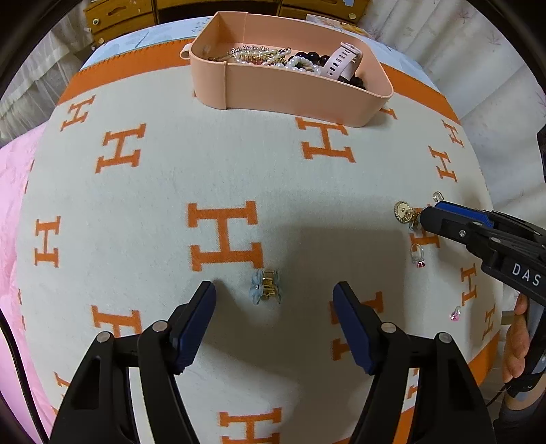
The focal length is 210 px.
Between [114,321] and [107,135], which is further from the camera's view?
[107,135]

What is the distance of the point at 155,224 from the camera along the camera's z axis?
4.93 inches

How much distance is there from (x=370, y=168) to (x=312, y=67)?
0.119 m

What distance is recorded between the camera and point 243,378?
114 millimetres

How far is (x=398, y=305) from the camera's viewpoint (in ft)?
0.461

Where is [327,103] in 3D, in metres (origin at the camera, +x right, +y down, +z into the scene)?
(0.045, -0.103, 0.143)

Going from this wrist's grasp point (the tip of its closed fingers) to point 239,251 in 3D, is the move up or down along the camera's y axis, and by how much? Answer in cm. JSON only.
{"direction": "up", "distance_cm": 2.2}

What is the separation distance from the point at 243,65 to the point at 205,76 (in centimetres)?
3.1

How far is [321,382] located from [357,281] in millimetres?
79

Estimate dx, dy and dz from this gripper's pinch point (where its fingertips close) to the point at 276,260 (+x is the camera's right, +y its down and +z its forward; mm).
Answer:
(3, -17, 3)

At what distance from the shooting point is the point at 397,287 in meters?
0.143

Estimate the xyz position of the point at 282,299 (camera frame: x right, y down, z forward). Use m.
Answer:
(0.007, 0.043, 0.129)

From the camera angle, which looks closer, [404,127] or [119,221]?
[119,221]

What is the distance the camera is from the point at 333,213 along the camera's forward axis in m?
0.146

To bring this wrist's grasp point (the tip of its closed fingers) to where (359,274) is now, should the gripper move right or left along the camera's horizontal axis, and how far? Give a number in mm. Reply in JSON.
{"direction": "right", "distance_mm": 64}

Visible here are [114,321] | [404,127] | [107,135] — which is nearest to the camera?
[114,321]

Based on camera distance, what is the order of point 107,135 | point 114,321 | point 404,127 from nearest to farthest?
point 114,321
point 107,135
point 404,127

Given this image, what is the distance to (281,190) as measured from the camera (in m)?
0.143

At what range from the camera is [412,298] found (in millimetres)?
144

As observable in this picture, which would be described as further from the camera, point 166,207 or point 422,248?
point 422,248

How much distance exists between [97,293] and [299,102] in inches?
8.36

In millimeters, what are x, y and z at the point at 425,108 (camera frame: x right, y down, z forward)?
(229, -185, 211)

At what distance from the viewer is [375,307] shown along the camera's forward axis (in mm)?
137

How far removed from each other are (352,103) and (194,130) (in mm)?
128

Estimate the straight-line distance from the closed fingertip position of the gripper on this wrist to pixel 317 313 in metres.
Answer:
0.036

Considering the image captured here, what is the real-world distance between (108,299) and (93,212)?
0.067 meters

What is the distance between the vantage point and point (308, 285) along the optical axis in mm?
133
